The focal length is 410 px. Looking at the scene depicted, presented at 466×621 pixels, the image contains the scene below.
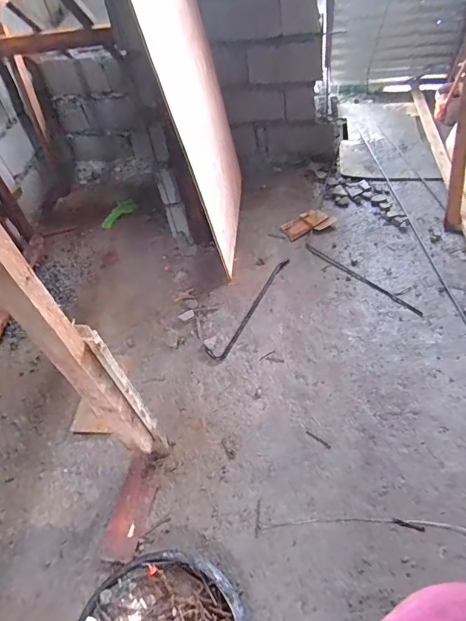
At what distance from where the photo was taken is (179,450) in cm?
152.8

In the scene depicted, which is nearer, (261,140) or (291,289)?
(291,289)

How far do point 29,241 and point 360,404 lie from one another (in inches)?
76.10

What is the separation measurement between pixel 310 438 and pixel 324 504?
0.756ft

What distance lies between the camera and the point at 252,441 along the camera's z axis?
59.39 inches

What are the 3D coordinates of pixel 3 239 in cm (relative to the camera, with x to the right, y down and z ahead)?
(-37.7, -11.7, 69.6)

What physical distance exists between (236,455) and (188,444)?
0.19 meters

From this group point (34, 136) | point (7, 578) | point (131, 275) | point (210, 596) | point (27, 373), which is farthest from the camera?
point (34, 136)

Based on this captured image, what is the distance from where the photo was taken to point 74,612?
1.26 m

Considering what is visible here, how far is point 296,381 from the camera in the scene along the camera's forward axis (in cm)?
165.5

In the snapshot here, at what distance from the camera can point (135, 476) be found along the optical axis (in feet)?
4.87

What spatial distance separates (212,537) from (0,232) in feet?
3.67

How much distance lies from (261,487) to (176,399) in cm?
48.3

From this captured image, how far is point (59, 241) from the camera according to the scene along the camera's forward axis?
240.9cm

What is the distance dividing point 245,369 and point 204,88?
4.056ft

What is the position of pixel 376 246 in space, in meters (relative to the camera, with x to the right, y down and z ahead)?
(0.753, -0.334, 2.136)

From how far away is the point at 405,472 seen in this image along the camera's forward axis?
55.11 inches

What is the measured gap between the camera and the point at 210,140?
1.87 meters

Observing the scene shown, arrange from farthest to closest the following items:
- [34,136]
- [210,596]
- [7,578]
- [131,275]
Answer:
[34,136]
[131,275]
[7,578]
[210,596]

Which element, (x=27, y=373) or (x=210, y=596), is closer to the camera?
(x=210, y=596)

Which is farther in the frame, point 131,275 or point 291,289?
point 131,275

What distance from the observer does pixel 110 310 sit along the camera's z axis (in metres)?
2.04

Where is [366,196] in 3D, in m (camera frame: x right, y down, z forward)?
(0.780, -0.664, 2.378)
